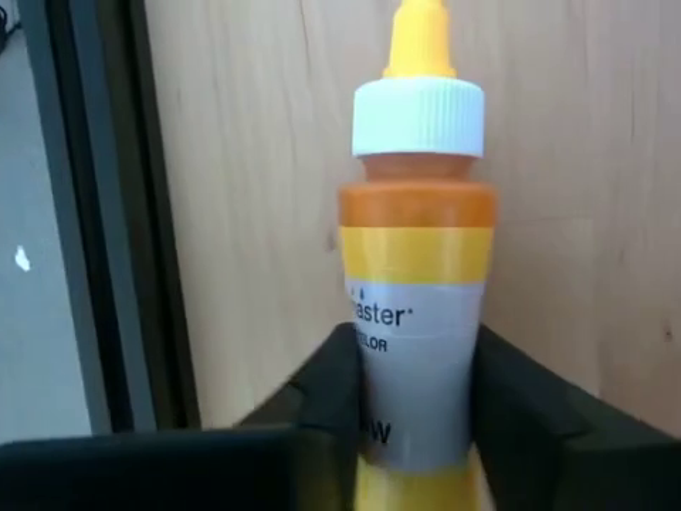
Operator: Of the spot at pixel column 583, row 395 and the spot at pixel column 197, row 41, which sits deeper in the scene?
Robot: The spot at pixel column 197, row 41
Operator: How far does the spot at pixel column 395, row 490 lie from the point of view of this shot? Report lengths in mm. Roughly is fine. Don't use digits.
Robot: Eighty-three millimetres
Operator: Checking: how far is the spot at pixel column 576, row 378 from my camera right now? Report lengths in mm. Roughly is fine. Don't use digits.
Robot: One hundred seven millimetres
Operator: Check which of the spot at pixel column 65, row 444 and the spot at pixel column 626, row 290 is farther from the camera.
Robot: The spot at pixel column 626, row 290
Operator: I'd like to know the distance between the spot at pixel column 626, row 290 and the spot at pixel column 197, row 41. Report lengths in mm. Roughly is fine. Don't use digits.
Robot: One hundred twenty millimetres
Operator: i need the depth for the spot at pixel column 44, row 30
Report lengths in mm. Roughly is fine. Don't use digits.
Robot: One hundred four millimetres
